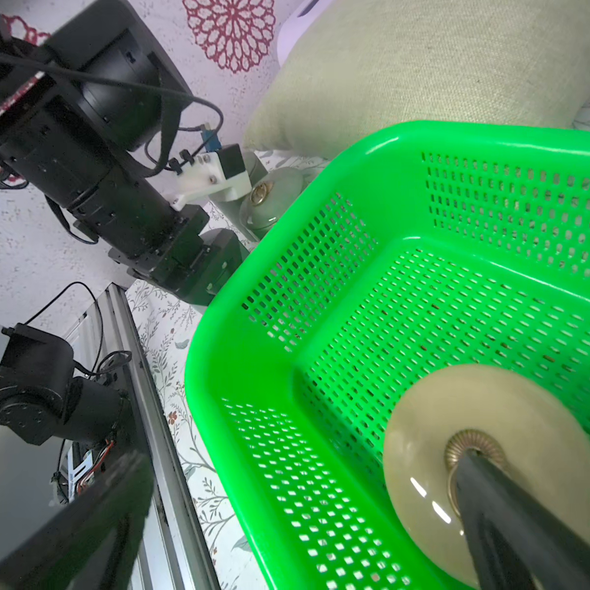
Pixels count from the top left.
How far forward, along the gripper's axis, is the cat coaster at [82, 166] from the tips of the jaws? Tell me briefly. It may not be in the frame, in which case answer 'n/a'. n/a
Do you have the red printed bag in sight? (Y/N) N.
The green basket at [499, 286] closer than 22 inches to the fingertips? (Y/N)
It may not be in the frame, in which case answer 'n/a'. Y.
